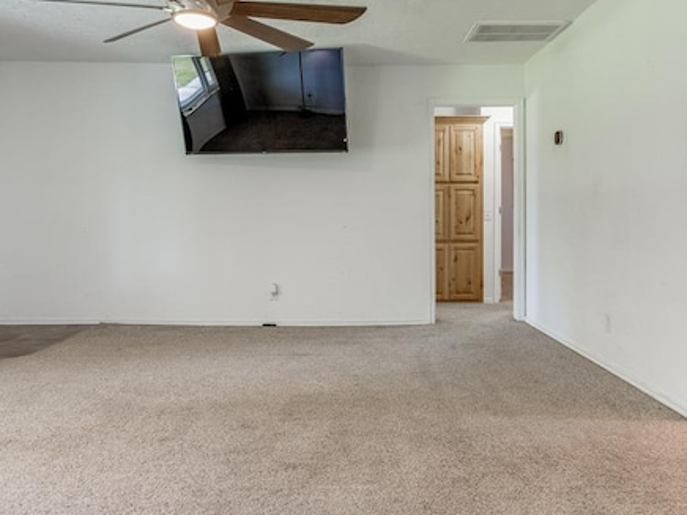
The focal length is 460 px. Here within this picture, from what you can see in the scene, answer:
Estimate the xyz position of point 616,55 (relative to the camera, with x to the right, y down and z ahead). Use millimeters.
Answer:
(1700, -1278, 2949)

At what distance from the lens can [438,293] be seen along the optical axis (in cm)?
567

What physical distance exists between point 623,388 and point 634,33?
2.07 meters

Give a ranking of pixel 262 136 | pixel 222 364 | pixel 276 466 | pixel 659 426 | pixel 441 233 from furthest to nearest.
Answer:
pixel 441 233
pixel 262 136
pixel 222 364
pixel 659 426
pixel 276 466

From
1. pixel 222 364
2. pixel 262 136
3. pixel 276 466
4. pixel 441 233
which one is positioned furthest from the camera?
pixel 441 233

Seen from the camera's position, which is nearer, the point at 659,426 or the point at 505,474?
the point at 505,474

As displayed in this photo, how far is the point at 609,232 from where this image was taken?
316cm

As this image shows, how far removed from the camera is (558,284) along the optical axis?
3.91 m

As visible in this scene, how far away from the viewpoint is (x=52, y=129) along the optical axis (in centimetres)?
402

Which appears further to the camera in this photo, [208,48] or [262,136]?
[262,136]

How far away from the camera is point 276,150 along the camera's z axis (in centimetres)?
395

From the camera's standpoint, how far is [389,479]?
1876mm

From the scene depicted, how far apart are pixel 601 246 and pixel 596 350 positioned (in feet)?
2.33

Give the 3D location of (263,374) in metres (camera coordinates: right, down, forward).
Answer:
(-0.53, 0.74, 3.04)

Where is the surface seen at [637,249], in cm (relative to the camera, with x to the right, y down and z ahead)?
(170, -7, 288)

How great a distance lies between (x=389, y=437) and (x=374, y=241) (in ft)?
7.77

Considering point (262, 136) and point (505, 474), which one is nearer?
point (505, 474)

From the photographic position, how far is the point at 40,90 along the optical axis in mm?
3967

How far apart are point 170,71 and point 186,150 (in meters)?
0.81

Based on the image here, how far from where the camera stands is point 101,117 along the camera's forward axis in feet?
13.3

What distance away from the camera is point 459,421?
2.41 m

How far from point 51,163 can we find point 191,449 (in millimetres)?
3372

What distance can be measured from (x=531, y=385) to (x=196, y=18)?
2.77m
